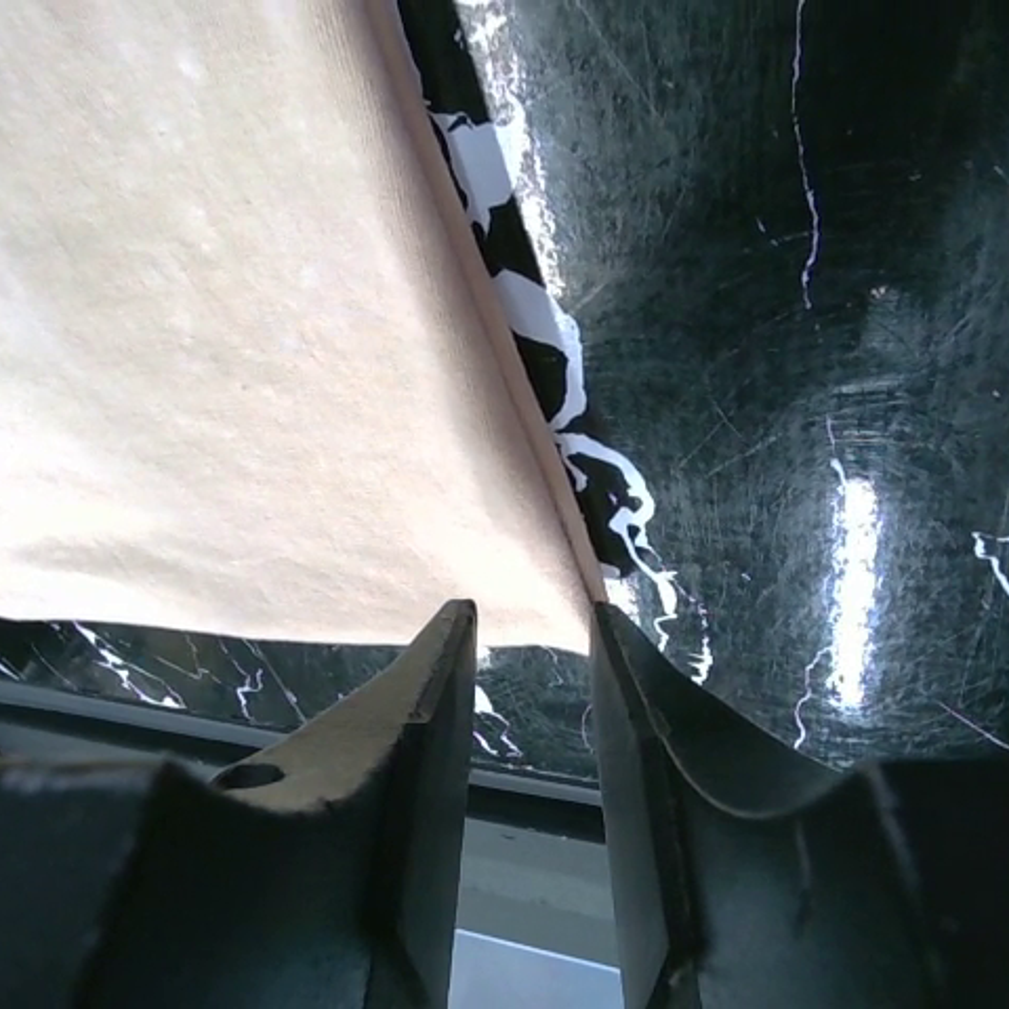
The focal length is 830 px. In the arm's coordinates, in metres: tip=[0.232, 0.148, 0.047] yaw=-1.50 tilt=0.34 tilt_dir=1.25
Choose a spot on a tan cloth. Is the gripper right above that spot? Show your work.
Tan cloth: at (183, 345)
Going straight down, the gripper lands at: (590, 481)
Error right in the picture: about -0.094 m
Error up in the picture: about 0.020 m
Picture right, in the arm's axes = (cos(yaw), sin(yaw)) = (cos(-1.50), sin(-1.50)) = (0.071, -0.997)
Picture up, in the arm's axes = (-sin(yaw), cos(yaw)) = (0.997, 0.071)
Move = error right * picture right + error up * picture up = -0.094 * (0.071, -0.997) + 0.020 * (0.997, 0.071) = (0.013, 0.095) m
Target = tip + move = (0.232, 0.148) + (0.013, 0.095) = (0.245, 0.243) m
Distance to move = sqrt(0.013^2 + 0.095^2) = 0.096 m
Lined up (within 0.02 m)? 0.096 >= 0.02, so no
